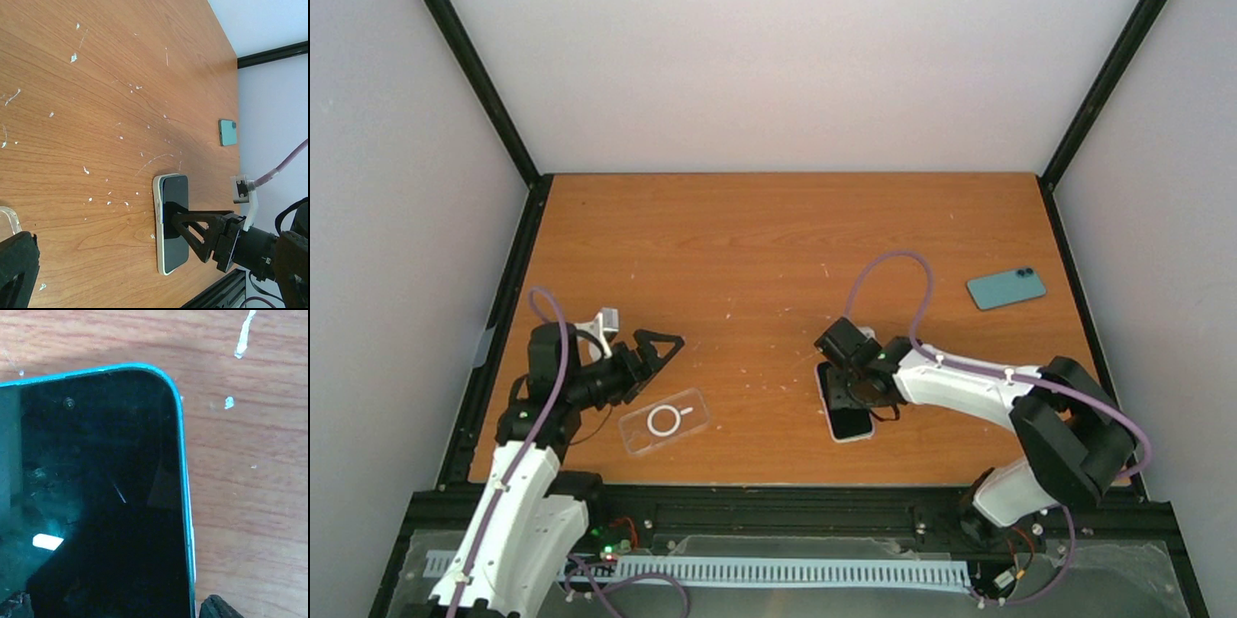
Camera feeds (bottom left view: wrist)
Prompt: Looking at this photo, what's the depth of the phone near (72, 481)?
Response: 94 millimetres

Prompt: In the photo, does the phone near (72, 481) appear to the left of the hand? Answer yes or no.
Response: Yes

